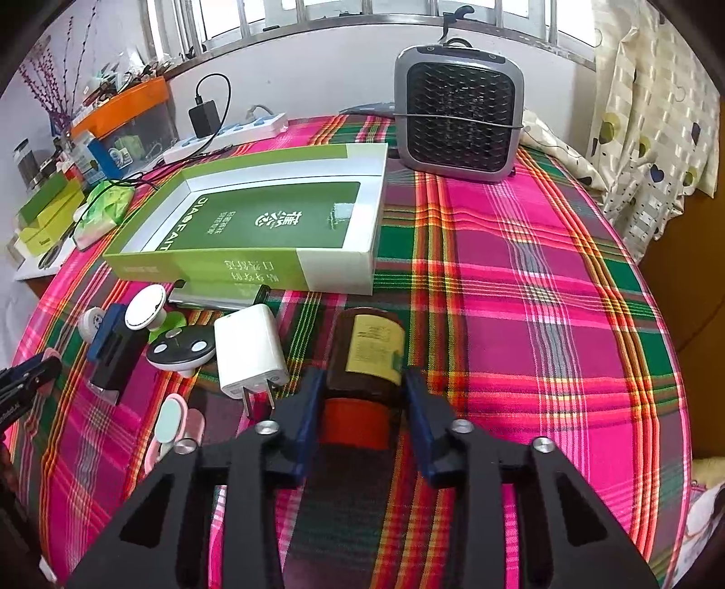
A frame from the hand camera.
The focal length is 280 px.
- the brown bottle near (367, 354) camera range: 4.1 inches
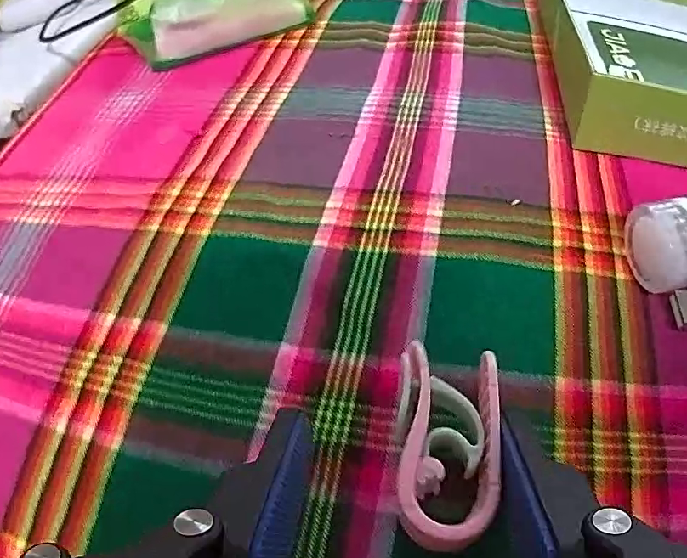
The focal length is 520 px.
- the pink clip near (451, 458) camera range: 4.7 inches
